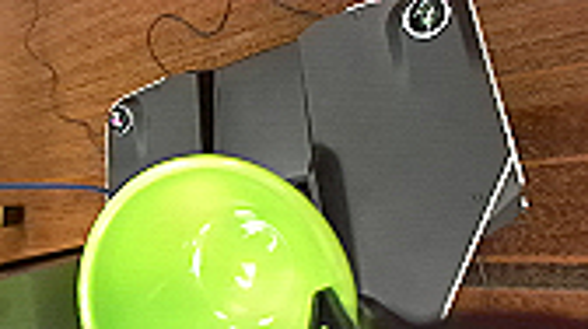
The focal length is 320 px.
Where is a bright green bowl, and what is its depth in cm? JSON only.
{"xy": [211, 250], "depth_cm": 16.3}
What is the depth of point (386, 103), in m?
0.408
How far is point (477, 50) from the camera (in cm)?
37.5
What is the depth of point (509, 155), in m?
0.345
